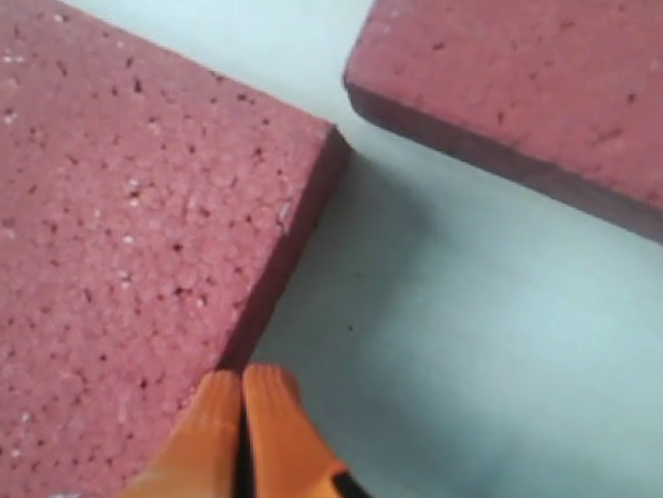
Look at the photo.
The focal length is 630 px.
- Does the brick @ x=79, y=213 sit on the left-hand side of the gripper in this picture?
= Yes
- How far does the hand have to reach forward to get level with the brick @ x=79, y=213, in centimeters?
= 1.5
